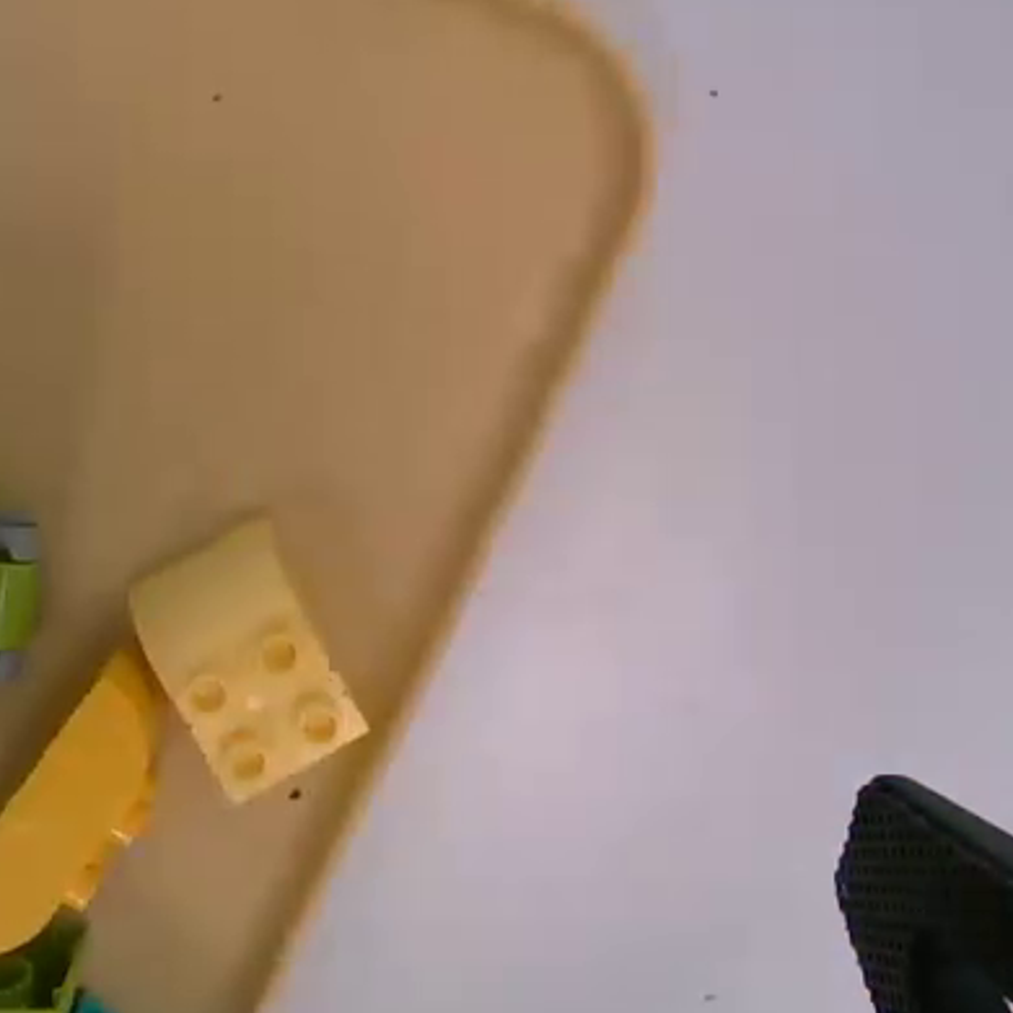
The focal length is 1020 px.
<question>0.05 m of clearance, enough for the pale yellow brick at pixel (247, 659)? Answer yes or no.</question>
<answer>yes</answer>
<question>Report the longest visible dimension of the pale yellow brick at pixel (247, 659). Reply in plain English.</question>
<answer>0.049 m or so.</answer>
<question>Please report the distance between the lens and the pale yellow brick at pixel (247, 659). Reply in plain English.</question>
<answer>Estimated at 0.203 m.</answer>
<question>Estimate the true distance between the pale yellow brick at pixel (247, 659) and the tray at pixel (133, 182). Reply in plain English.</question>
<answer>0.102 m or so.</answer>
